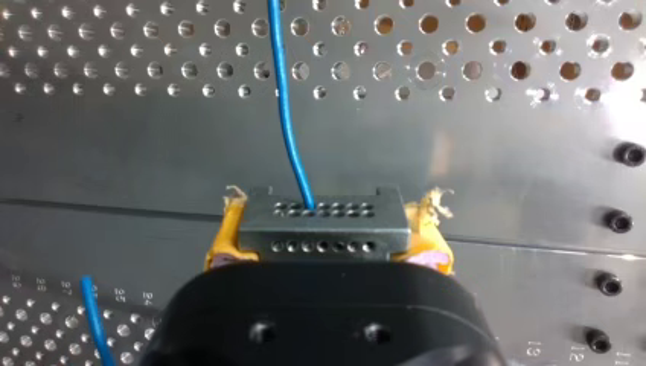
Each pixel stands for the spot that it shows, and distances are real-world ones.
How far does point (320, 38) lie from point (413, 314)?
0.563 ft

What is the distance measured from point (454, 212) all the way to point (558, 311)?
0.069 meters

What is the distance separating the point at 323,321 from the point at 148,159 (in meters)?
0.212

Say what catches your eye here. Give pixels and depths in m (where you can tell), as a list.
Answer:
- blue cable [285,107]
- grey connector [320,224]: 0.116 m

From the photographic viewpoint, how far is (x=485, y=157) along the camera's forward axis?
0.703ft

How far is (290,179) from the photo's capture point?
0.241 meters

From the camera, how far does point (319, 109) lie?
22.8 cm

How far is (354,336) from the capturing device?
7.2 cm

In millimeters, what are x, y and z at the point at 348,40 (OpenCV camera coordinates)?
(13, -70, 217)

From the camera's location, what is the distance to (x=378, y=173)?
229 mm

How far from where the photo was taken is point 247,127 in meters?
0.240

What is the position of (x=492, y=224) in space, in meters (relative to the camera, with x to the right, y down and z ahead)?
(0.083, 0.018, 0.221)

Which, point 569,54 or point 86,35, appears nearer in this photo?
point 569,54

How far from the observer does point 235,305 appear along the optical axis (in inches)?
3.09

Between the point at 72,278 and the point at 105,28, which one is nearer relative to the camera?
the point at 105,28

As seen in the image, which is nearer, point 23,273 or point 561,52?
point 561,52

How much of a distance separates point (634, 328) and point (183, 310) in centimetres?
22.5

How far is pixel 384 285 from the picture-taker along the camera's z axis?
0.082 m
